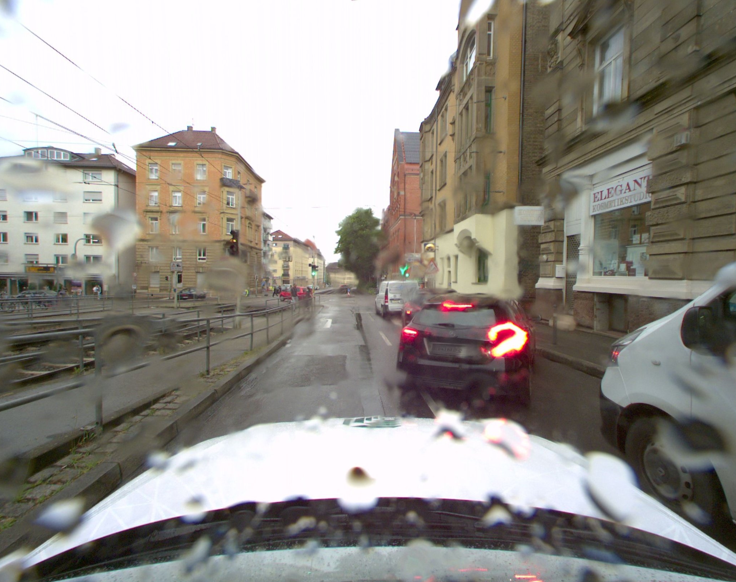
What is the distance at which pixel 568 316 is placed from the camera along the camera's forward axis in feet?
35.2

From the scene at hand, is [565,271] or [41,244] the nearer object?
[565,271]

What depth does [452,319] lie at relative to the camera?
4.52m

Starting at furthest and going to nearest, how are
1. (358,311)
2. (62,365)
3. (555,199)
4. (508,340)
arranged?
(358,311)
(555,199)
(62,365)
(508,340)

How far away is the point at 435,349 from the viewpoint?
463cm

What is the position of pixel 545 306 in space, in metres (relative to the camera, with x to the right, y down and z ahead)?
(5.85, 0.51, 11.49)

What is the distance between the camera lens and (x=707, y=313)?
1918 mm

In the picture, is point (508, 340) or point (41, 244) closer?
point (508, 340)

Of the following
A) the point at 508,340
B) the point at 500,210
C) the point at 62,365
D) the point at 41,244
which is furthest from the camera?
the point at 41,244

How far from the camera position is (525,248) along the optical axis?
593 inches

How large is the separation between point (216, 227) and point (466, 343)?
47914 millimetres

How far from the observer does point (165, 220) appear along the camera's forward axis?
45.9 metres

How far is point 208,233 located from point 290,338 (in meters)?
41.5

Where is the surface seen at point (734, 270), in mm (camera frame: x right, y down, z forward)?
(1919, -107, 1830)

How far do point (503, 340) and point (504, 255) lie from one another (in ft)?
38.8

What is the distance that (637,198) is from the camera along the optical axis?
26.9ft

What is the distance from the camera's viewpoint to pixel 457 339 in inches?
174

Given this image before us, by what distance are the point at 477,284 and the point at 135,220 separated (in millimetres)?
46415

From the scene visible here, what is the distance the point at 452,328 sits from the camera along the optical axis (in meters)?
4.49

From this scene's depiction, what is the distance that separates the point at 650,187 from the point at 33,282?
6300 cm

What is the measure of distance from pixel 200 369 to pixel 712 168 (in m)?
9.84

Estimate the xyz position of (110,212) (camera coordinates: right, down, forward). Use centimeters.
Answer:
(-3402, -1024, 4564)

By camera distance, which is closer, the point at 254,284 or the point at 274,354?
the point at 274,354
